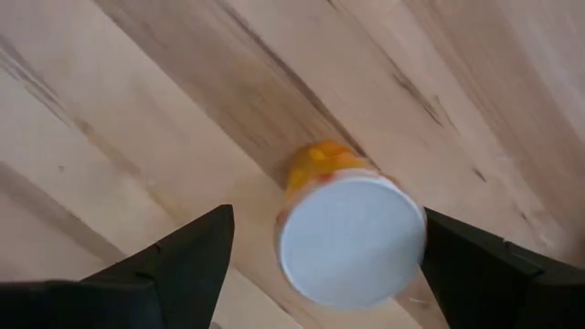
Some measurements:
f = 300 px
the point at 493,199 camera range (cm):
16.3
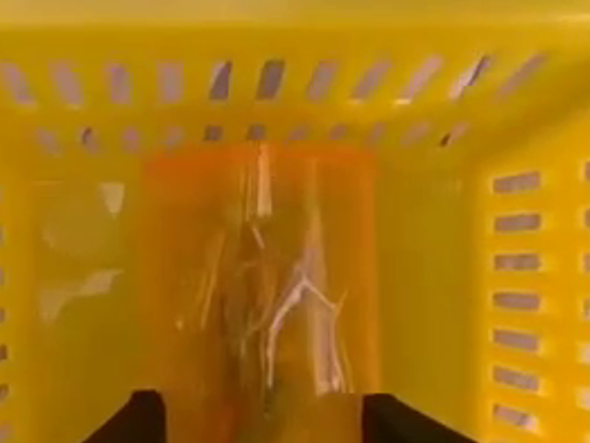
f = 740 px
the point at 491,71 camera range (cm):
10.4
